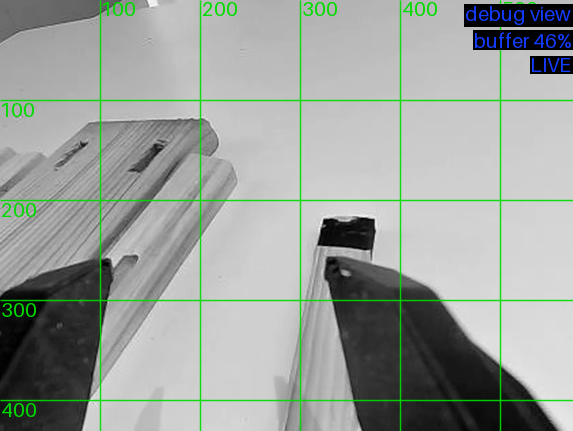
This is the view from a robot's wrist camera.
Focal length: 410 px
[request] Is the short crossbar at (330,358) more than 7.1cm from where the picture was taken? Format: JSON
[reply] {"value": true}
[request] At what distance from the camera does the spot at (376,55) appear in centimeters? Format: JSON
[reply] {"value_cm": 36.2}
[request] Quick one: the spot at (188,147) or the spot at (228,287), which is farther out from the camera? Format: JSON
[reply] {"value": "spot at (188,147)"}
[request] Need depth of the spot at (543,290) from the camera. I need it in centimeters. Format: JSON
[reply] {"value_cm": 17.0}
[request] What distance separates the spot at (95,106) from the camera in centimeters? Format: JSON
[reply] {"value_cm": 44.6}
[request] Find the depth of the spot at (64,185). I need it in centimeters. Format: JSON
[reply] {"value_cm": 26.8}
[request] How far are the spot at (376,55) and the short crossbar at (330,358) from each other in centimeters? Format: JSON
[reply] {"value_cm": 28.5}
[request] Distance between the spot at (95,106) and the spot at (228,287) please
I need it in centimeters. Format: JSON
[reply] {"value_cm": 34.3}
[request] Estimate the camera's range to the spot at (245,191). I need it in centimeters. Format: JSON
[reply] {"value_cm": 26.4}
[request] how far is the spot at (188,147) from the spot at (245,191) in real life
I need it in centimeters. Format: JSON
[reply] {"value_cm": 4.8}
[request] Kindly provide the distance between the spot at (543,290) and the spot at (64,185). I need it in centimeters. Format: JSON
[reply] {"value_cm": 27.3}
